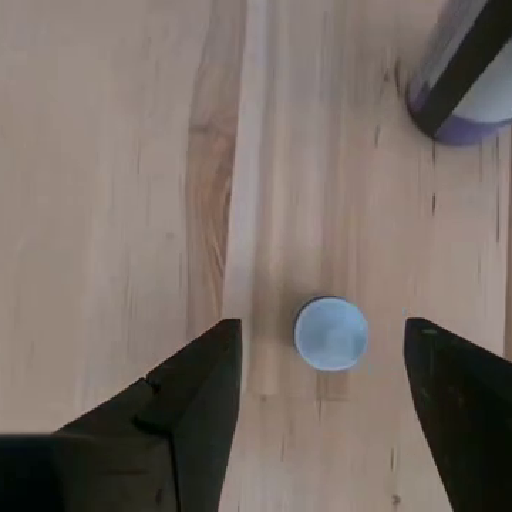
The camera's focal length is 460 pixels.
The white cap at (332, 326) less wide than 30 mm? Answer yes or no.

Yes.

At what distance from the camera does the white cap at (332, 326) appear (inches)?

Roughly 4.3 in from the viewpoint.

